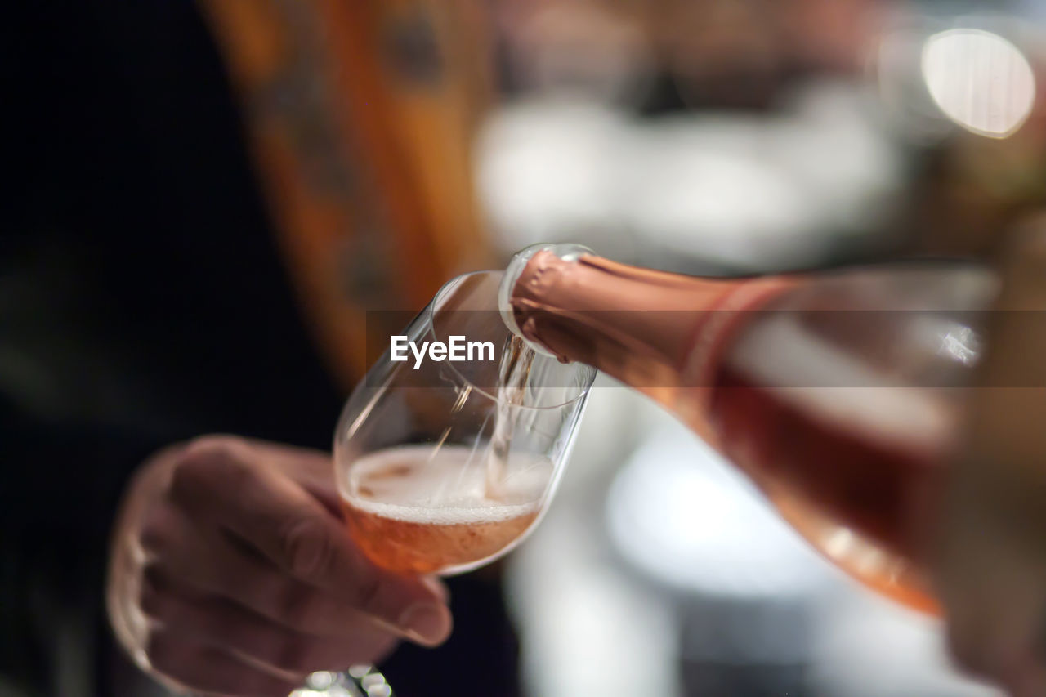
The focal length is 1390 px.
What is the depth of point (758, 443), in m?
0.45
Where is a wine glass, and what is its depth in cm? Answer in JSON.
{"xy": [453, 444], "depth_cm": 54.9}
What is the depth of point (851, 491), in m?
0.42
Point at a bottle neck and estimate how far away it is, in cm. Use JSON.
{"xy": [631, 316], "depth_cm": 47.4}
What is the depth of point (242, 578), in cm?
60.8
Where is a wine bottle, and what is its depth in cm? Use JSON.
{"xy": [788, 383], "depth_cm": 43.3}
